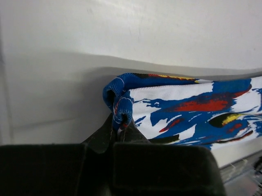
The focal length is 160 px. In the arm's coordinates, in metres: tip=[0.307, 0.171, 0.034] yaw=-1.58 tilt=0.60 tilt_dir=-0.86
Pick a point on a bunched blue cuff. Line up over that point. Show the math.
Bunched blue cuff: at (119, 107)
Where the gripper would land: (113, 107)
Offset right in the image ≈ -0.011 m (measured parallel to the ground, though from here the point appears right of the landing spot)
Offset up in the image ≈ 0.027 m
Image right, in the arm's axes = (cos(yaw), sin(yaw)) = (cos(-1.58), sin(-1.58)) = (-0.009, -1.000)
Image up, in the arm's axes = (-sin(yaw), cos(yaw)) = (1.000, -0.009)
Move = offset right × image right + offset up × image up = -0.011 × (-0.009, -1.000) + 0.027 × (1.000, -0.009) = (0.027, 0.011) m
Target = tip + move = (0.307, 0.171) + (0.027, 0.011) = (0.334, 0.182) m
Distance to move = √(0.027² + 0.011²) = 0.029 m
Lined up to begin with (within 0.02 m)? 0.029 ≥ 0.02, so no
